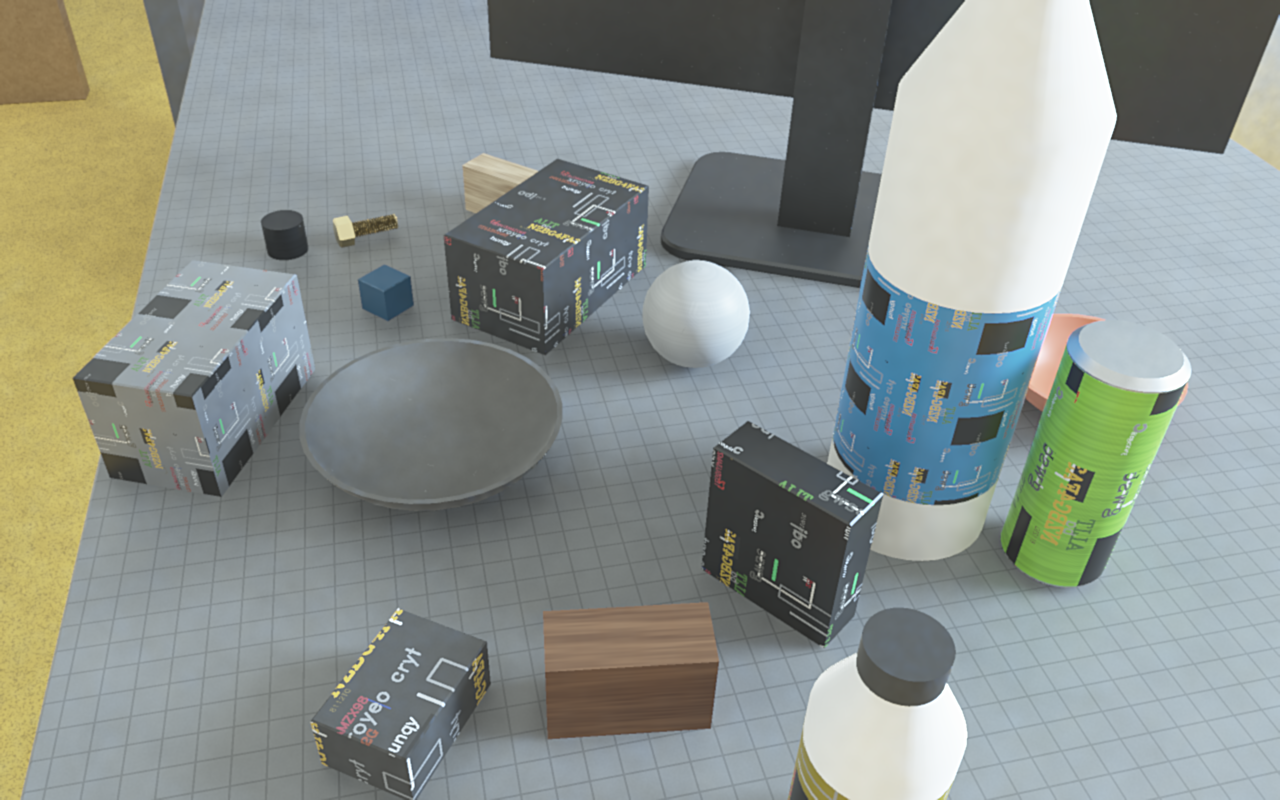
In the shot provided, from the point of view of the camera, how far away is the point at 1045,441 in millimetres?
509

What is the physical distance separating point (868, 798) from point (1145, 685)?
214 millimetres

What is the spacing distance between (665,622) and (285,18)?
3.075 ft

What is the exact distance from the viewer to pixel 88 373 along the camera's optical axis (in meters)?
0.55

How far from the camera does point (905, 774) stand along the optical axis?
0.35 m

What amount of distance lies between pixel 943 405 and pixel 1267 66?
220.4 centimetres

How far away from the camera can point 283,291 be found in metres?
0.61

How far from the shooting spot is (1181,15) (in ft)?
2.22

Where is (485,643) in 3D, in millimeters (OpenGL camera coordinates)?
(-68, -106, -468)

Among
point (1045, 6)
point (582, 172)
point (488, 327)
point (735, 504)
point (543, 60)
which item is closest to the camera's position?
point (1045, 6)

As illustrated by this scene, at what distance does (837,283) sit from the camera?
76.3 centimetres

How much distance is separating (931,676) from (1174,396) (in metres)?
0.21

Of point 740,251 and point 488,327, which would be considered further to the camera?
point 740,251

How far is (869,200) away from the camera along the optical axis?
2.773ft

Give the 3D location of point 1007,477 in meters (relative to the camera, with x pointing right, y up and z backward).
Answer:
(0.209, -0.044, -0.611)

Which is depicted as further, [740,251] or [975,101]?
[740,251]

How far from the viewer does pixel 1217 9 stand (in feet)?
2.20
